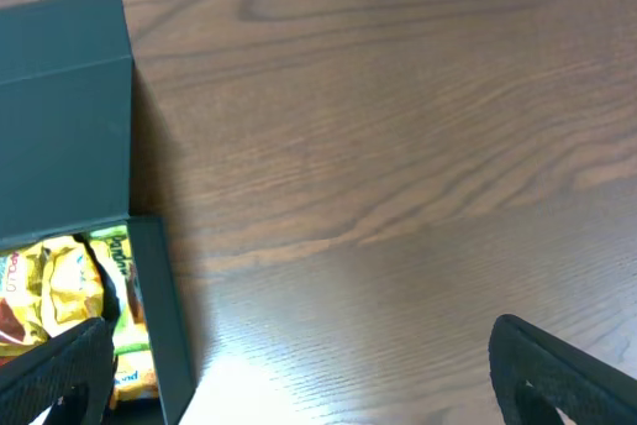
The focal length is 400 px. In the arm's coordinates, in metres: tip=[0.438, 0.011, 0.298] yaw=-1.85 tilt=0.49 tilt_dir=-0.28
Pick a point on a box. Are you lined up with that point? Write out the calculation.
Box: pixel (22, 176)
Spot straight below the gripper: (296, 253)
Gap right in the picture: about -0.240 m
Gap up in the picture: about 0.069 m
Picture right, in the arm's axes = (cos(yaw), sin(yaw)) = (cos(-1.85), sin(-1.85)) = (-0.276, -0.961)
Picture up, in the arm's axes = (-sin(yaw), cos(yaw)) = (0.961, -0.276)
Move = gap right * picture right + gap up * picture up = -0.240 * (-0.276, -0.961) + 0.069 * (0.961, -0.276) = (0.133, 0.212) m
Target = tip + move = (0.438, 0.011) + (0.133, 0.212) = (0.571, 0.223) m
Length of the move = sqrt(0.133^2 + 0.212^2) = 0.250 m
Lined up (within 0.02 m)? 0.250 >= 0.02, so no
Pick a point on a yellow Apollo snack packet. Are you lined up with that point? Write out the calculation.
Yellow Apollo snack packet: pixel (72, 300)
Spot straight below the gripper: (296, 253)
Gap right in the picture: about -0.203 m
Gap up in the picture: about -0.042 m
Picture right, in the arm's axes = (cos(yaw), sin(yaw)) = (cos(-1.85), sin(-1.85)) = (-0.276, -0.961)
Picture up, in the arm's axes = (-sin(yaw), cos(yaw)) = (0.961, -0.276)
Move = gap right * picture right + gap up * picture up = -0.203 * (-0.276, -0.961) + (-0.042) * (0.961, -0.276) = (0.016, 0.207) m
Target = tip + move = (0.438, 0.011) + (0.016, 0.207) = (0.454, 0.218) m
Length of the move = sqrt(0.016^2 + 0.207^2) = 0.208 m
Lined up (within 0.02 m)? 0.208 >= 0.02, so no
